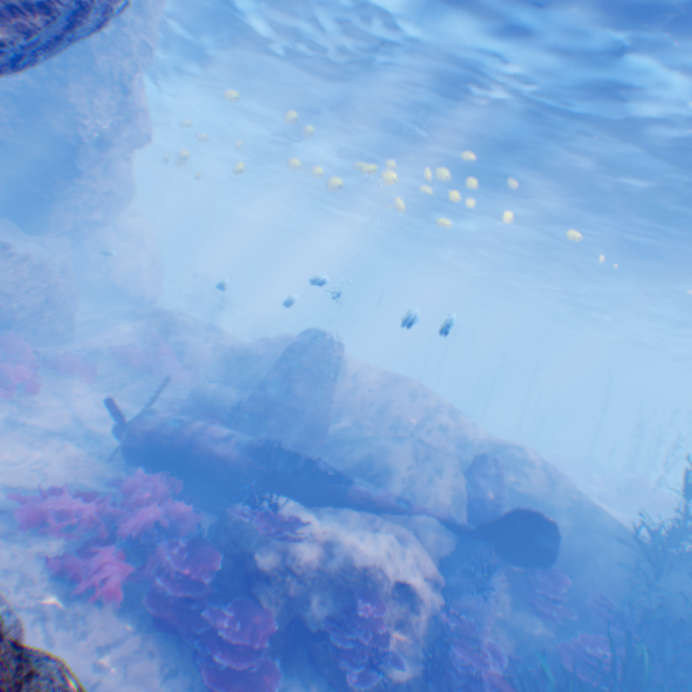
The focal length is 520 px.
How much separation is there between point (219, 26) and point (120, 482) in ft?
50.4

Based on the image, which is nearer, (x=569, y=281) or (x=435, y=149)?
(x=435, y=149)

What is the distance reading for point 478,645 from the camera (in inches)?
416

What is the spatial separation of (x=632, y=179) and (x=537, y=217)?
7996 millimetres

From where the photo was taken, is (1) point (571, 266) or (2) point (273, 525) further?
(1) point (571, 266)

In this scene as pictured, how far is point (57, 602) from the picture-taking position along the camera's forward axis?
900 cm

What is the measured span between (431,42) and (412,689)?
1508cm

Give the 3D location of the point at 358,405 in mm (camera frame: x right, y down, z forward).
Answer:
(588, 1989, 18890)

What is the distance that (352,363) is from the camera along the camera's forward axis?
67.5ft

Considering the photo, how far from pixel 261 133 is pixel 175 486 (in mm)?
21834

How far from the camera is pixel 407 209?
33.0 m

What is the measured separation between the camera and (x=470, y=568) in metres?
11.9

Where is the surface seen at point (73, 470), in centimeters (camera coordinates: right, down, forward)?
(-596, 264, 1298)

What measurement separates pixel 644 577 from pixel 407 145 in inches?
702

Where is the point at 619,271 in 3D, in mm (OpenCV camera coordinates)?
(15944, -4347, 28024)

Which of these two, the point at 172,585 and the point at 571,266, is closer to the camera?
the point at 172,585

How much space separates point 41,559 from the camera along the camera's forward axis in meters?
9.69

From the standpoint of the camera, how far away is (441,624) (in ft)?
35.4

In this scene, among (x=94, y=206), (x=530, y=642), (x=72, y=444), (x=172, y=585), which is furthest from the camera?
(x=94, y=206)

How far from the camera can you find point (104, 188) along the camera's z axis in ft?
63.4

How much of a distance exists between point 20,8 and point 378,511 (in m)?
11.1

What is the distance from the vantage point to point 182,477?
13.7 metres

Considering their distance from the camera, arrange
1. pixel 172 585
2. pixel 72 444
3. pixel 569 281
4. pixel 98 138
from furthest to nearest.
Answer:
pixel 569 281 → pixel 98 138 → pixel 72 444 → pixel 172 585
